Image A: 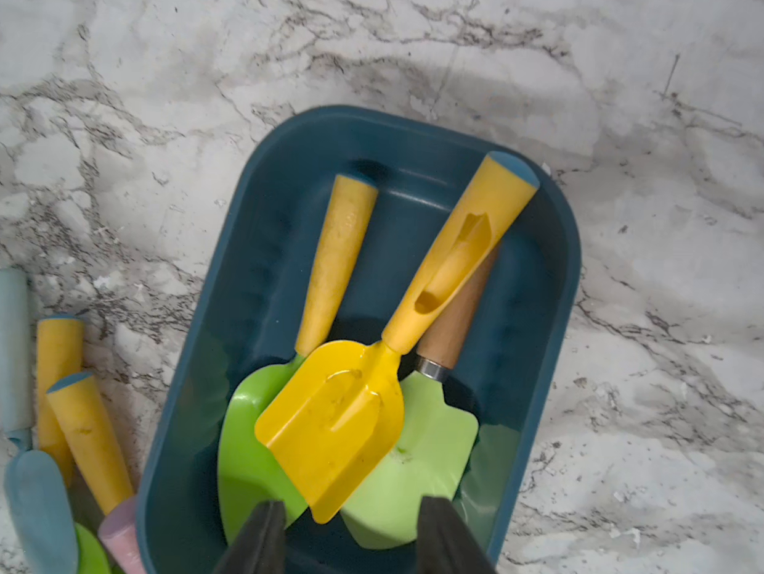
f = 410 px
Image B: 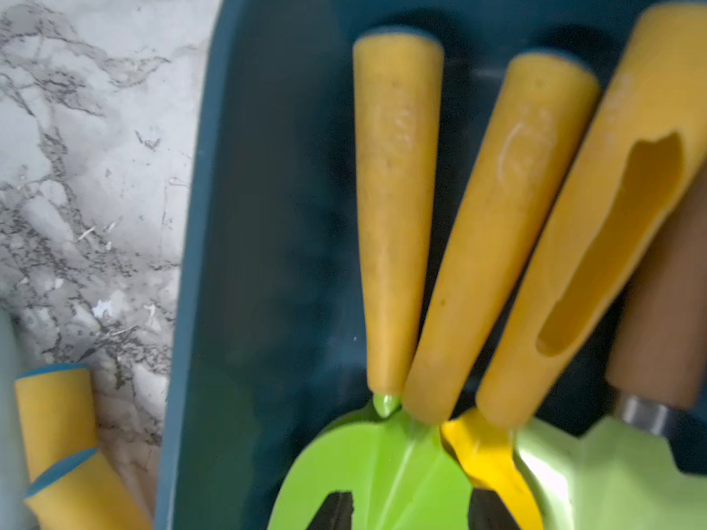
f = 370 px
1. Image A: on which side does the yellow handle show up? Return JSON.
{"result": "right"}
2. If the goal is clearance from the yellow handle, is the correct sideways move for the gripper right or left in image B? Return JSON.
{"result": "left"}
